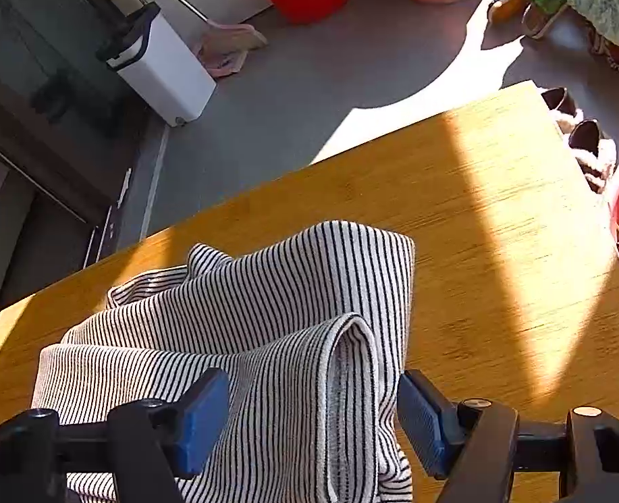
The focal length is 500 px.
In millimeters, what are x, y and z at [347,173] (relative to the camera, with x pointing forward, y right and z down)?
(321, 24, -50)

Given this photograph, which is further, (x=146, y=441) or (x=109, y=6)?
(x=109, y=6)

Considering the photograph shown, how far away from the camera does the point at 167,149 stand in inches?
60.23

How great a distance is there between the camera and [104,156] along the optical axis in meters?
1.455

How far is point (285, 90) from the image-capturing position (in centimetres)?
137.8

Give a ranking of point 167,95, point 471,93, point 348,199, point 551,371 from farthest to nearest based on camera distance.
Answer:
1. point 167,95
2. point 471,93
3. point 348,199
4. point 551,371

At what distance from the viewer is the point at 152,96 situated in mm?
1486

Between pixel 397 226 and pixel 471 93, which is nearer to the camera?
pixel 397 226

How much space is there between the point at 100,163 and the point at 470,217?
138.1cm

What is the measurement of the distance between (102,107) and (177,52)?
0.409 meters

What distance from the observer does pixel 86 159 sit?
1.348 meters

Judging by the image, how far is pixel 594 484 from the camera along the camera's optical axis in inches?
2.34

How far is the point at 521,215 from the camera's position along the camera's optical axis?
241mm

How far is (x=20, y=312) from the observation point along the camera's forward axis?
0.464 meters

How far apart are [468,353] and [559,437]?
13.7 centimetres

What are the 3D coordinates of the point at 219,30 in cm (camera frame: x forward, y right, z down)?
(158.8, -30.4, -75.0)

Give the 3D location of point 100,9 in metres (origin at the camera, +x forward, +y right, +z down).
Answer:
(1.619, -0.777, -0.904)

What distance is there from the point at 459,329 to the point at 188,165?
50.75 inches

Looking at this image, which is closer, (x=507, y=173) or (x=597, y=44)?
(x=507, y=173)

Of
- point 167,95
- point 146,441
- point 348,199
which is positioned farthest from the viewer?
point 167,95

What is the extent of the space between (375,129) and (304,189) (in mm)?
811

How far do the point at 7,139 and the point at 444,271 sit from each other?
1.273 m

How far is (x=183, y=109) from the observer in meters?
1.516
